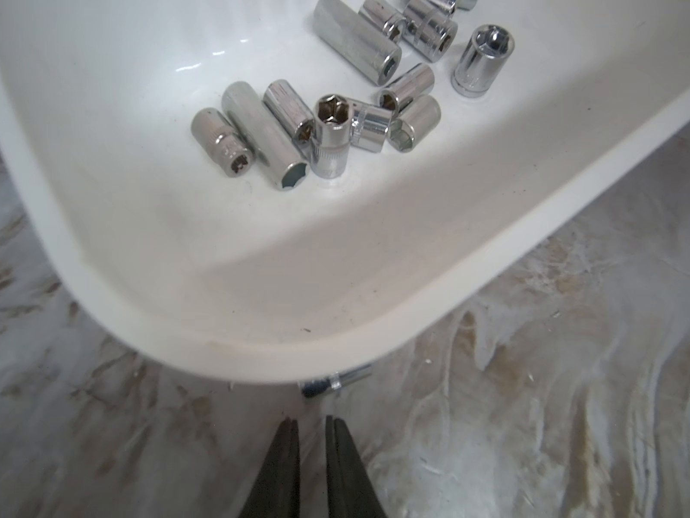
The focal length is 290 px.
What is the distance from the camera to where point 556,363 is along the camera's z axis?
0.12 metres

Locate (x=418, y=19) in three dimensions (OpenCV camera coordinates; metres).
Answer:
(0.036, -0.113, 0.156)

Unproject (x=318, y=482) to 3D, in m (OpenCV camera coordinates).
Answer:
(-0.009, 0.072, 0.097)

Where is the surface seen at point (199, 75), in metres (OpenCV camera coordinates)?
(-0.071, -0.083, 0.137)

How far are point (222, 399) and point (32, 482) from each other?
67 millimetres

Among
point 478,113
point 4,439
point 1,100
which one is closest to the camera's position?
point 1,100

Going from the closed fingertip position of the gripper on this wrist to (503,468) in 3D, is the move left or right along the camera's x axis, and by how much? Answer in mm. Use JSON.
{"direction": "right", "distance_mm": 66}

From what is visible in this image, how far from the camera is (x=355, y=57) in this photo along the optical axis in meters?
0.15

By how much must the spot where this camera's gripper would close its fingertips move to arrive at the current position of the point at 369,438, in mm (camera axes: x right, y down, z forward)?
(19, 7, 11)

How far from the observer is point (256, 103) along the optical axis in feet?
0.41

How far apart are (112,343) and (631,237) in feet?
0.73

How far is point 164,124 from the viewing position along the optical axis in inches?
4.96

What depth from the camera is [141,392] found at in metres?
0.10

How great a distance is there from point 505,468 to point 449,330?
4.8cm

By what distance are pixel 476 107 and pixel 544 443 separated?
0.14 meters

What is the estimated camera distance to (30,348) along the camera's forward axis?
96mm

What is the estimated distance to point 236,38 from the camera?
0.469ft

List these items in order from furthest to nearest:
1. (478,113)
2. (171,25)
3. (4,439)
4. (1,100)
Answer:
(478,113)
(171,25)
(4,439)
(1,100)

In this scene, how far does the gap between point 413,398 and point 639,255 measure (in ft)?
0.39

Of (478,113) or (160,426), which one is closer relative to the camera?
(160,426)

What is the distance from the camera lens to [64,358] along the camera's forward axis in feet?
0.32

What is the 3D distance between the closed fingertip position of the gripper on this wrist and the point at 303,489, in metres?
0.02

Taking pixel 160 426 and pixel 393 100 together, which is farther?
pixel 393 100

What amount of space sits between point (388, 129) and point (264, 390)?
0.385 ft

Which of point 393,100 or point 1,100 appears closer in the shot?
point 1,100

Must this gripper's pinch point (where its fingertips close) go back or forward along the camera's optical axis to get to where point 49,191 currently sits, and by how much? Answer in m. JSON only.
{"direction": "back", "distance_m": 0.043}

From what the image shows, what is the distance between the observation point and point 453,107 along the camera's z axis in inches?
6.01
